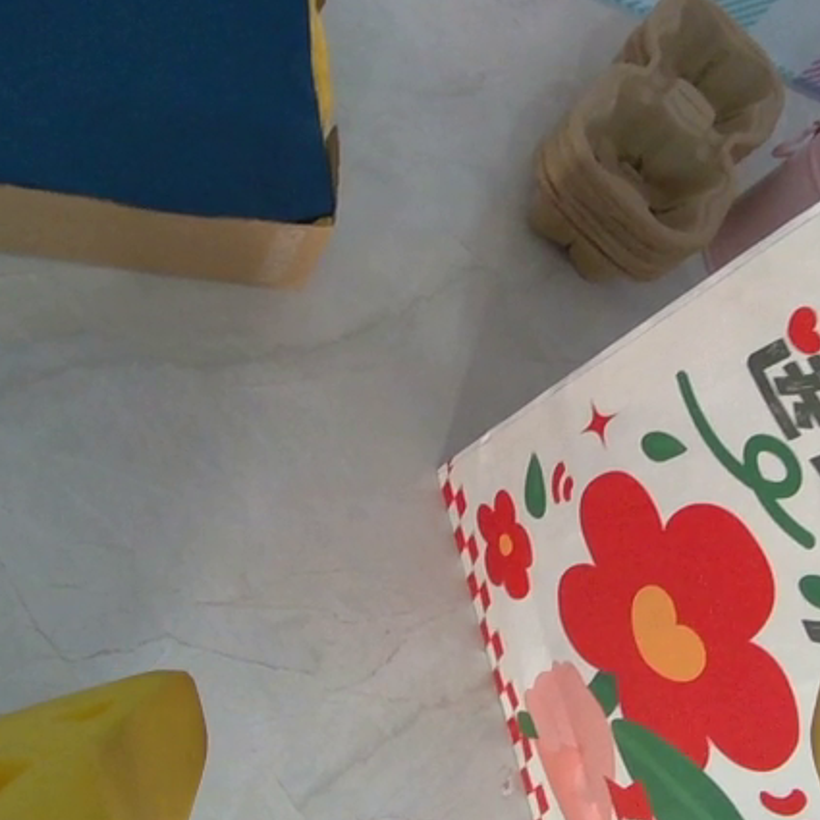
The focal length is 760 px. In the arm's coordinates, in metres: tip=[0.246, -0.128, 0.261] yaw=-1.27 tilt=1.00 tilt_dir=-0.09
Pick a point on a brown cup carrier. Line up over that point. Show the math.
Brown cup carrier: at (655, 107)
Where the gripper would land: (178, 753)
Gap right in the image ≈ 0.191 m
Gap up in the image ≈ 0.347 m
Image right, in the arm's axes = (cos(yaw), sin(yaw)) = (cos(-1.27), sin(-1.27)) = (0.296, -0.955)
Image up, in the arm's axes = (-sin(yaw), cos(yaw)) = (0.955, 0.296)
Move = gap right × image right + gap up × image up = 0.191 × (0.296, -0.955) + 0.347 × (0.955, 0.296) = (0.388, -0.080) m
New position = tip + move = (0.246, -0.128) + (0.388, -0.080) = (0.634, -0.208) m
Length of the move = √(0.388² + (-0.080)²) = 0.396 m
Lined up before moving (within 0.02 m)? 0.396 ≥ 0.02, so no
